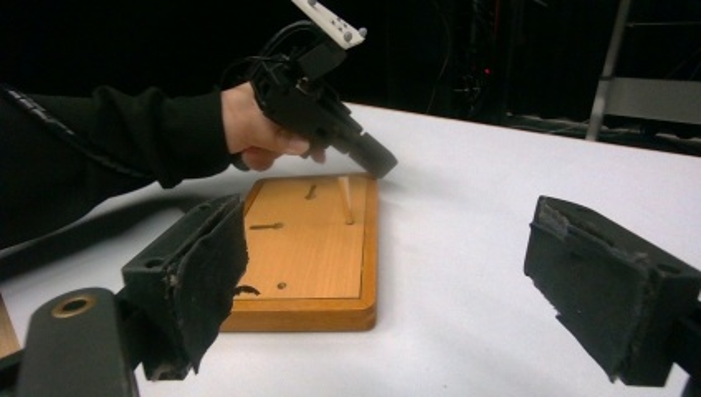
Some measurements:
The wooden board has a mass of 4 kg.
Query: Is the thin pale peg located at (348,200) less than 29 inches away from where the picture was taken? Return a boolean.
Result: True
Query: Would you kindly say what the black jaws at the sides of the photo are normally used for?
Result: Gripping and holding objects
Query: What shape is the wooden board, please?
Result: Rectangular with rounded corners
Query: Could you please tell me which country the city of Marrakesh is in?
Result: Morocco
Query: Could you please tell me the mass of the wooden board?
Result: The wooden board has a mass of 4 kg.
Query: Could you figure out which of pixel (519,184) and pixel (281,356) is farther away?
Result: Pixel (519,184) lies farther out.
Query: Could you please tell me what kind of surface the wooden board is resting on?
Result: A white tabletop
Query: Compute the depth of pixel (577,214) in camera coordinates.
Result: 3.2 inches from the camera.
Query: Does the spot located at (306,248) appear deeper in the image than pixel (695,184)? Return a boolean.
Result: False
